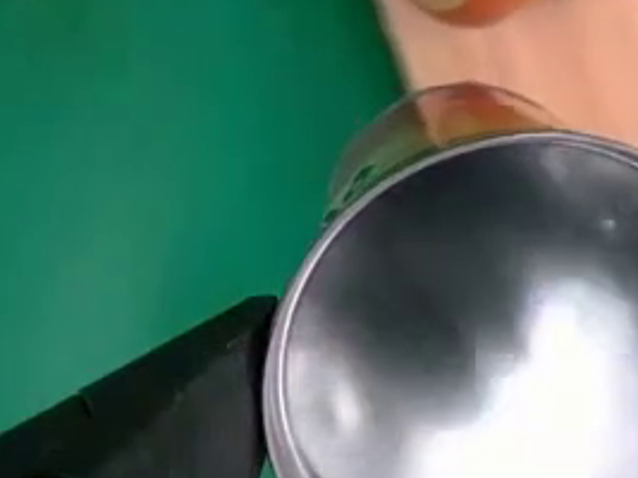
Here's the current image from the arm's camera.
Question: depth check: the silver-topped can @ (524, 376) vs the point at (166, 321), which is farther
Answer: point at (166, 321)

Question: distance from camera to the point at (56, 464)? Report lengths in centimeters. Digits only.
Answer: 6.9

Question: What is the distance between the point at (593, 276) and the silver-topped can @ (524, 376), measured point to point? Report lengths in centimeters. Digits only.
Answer: 1.6

Question: the depth at the point at (577, 452)? Report lengths in centimeters. Digits only.
Answer: 10.2

Question: What's the distance from my viewpoint to the point at (589, 244)? Report lengths in centimeters. Digits only.
Answer: 9.7

Question: How far is the point at (593, 276) from me, looking through this camera? Report lengths in centimeters. Digits only.
Answer: 9.8

Question: Is the point at (488, 307) less than 5 cm out from the lens? True or false?
Answer: false

